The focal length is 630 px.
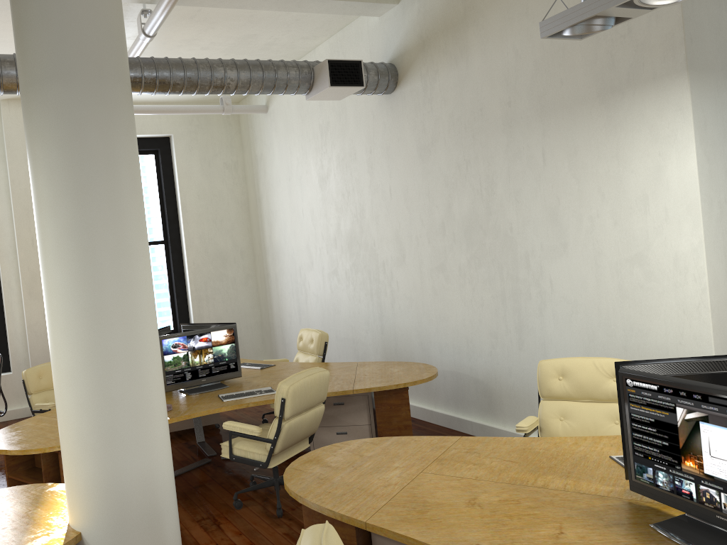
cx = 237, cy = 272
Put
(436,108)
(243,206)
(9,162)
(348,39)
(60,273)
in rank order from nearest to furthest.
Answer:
(60,273)
(436,108)
(348,39)
(9,162)
(243,206)

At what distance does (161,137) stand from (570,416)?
24.5ft

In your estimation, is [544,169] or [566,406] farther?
[544,169]

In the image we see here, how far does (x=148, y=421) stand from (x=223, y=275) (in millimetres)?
7265

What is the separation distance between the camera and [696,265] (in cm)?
399

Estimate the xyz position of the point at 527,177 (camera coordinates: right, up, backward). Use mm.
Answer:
(2358, 778, -5130)

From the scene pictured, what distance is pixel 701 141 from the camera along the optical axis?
395cm

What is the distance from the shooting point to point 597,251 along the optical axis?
4.62 m

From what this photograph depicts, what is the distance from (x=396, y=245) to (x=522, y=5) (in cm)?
264

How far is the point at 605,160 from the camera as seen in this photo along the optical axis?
4.49 m

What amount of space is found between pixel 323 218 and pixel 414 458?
16.7 ft

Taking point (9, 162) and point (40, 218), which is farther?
point (9, 162)

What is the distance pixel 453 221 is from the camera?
5.97m

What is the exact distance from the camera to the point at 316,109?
26.4ft

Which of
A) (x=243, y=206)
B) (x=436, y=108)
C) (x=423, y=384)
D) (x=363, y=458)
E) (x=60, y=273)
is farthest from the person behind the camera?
(x=243, y=206)

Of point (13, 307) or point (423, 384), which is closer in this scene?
point (423, 384)

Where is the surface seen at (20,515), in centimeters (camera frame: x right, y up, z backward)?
(-108, -122, -315)

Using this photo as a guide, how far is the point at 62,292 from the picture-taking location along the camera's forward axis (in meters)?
2.82

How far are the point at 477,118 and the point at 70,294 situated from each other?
13.9 feet

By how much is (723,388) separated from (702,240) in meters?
2.29

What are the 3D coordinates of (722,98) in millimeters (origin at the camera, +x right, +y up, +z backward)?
(3110, 1114, -4040)

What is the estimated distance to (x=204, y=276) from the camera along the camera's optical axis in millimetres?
10002

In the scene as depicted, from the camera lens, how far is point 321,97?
6.24m
